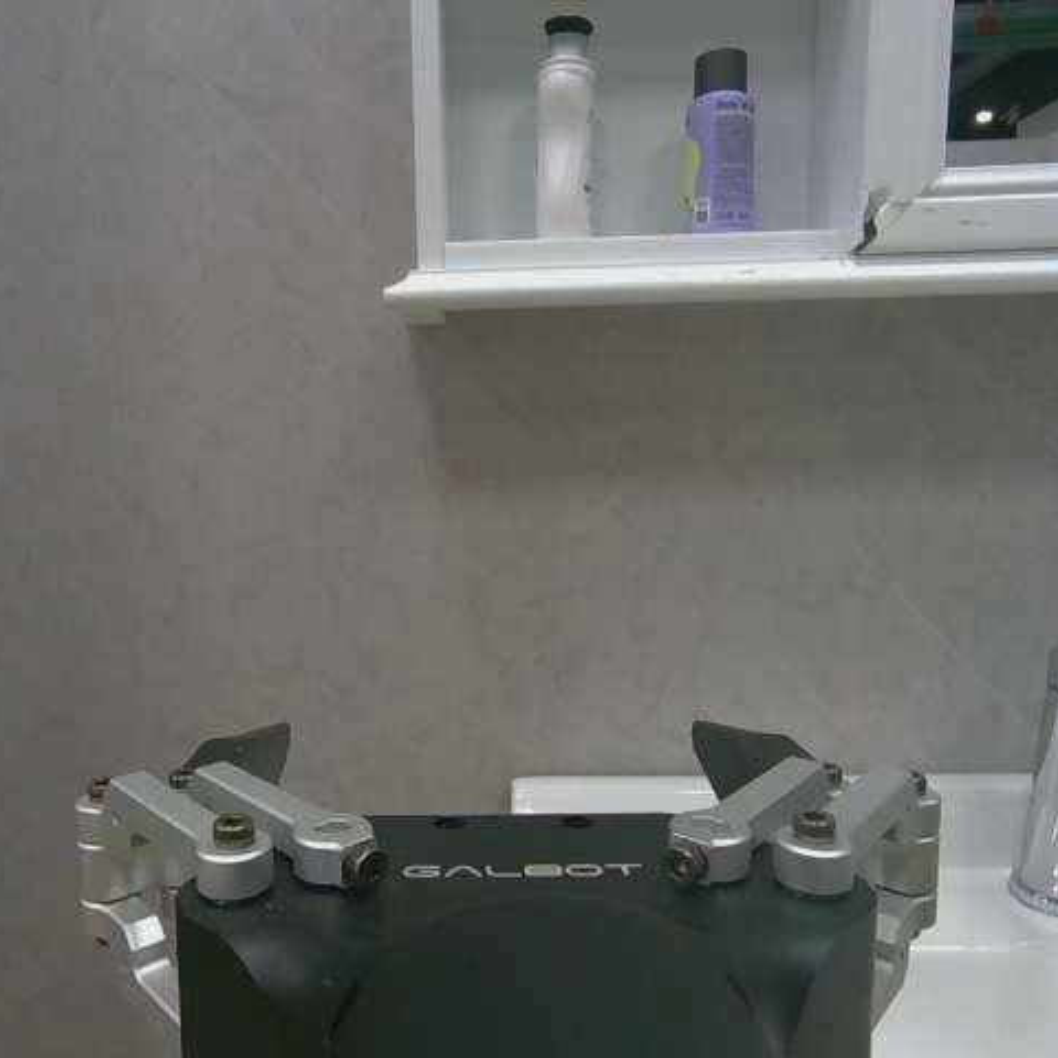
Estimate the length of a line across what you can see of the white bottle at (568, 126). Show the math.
Actual size ≈ 3.5 cm
Opposite edges: (539, 126), (592, 127)
Apparent size = √((592 - 539)² + (127 - 126)²) = 53 px
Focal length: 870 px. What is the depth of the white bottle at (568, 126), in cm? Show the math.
Depth = focal length × actual size / apparent size = 870 × 3.5 / 53 = 57.5 cm
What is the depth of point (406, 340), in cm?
66.9
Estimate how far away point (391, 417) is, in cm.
67.9
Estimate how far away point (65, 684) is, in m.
0.731
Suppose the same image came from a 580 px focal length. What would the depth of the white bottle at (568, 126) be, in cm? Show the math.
Depth = focal length × actual size / apparent size = 580 × 3.5 / 53 = 38.3 cm
